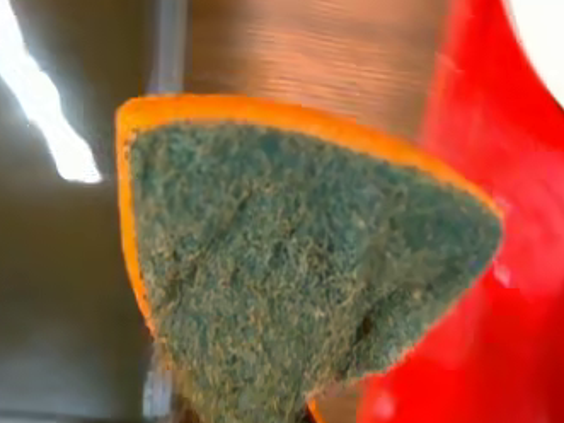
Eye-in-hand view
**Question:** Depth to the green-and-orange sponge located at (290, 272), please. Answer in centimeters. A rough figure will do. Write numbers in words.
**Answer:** Seven centimetres

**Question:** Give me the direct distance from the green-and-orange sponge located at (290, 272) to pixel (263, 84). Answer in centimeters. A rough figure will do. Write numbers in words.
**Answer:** Seventeen centimetres

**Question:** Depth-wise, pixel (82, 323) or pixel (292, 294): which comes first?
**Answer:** Pixel (292, 294)

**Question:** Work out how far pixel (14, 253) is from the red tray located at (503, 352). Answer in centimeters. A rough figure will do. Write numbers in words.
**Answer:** Twenty-one centimetres

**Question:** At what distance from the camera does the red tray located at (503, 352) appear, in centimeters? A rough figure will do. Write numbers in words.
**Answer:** Twenty-four centimetres

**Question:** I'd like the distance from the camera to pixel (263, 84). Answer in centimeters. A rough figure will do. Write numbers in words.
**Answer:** Twenty-three centimetres

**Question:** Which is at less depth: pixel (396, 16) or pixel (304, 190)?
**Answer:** Pixel (304, 190)

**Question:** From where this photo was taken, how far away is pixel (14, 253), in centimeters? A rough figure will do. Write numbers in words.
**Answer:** Twenty-three centimetres

